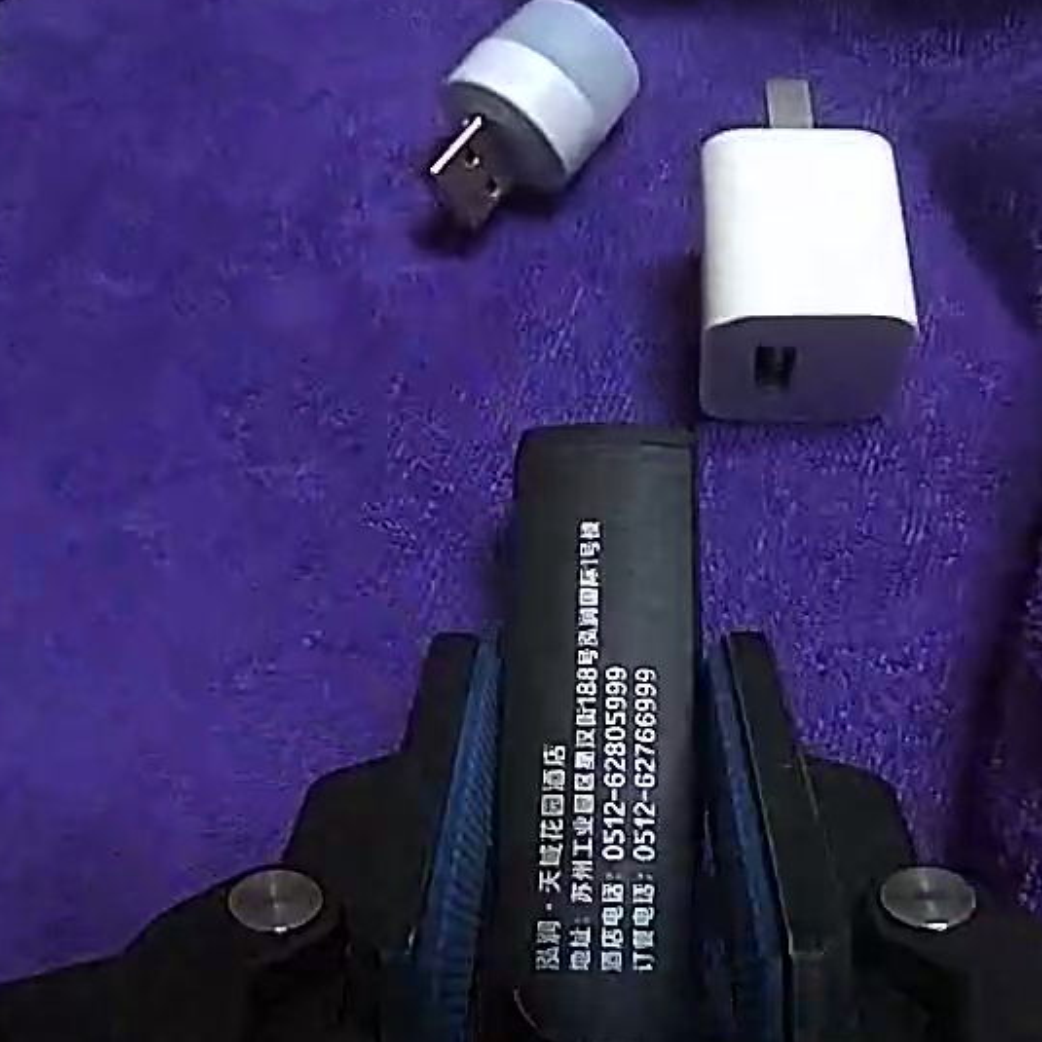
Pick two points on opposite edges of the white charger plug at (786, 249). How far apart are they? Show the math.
Actual size: about 2.4 cm
Edge pixels: (703, 249), (907, 251)
Apparent size = sqrt((907 - 703)^2 + (251 - 249)^2) = 204 px
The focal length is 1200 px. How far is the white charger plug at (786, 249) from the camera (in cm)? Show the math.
Distance = focal length * actual size / apparent size = 1200 * 2.4 / 204 = 14.1 cm
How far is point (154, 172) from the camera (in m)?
0.18
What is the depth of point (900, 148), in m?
0.17
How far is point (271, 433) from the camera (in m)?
0.16
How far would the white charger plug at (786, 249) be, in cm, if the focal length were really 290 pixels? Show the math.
Distance = focal length * actual size / apparent size = 290 * 2.4 / 204 = 3.4 cm
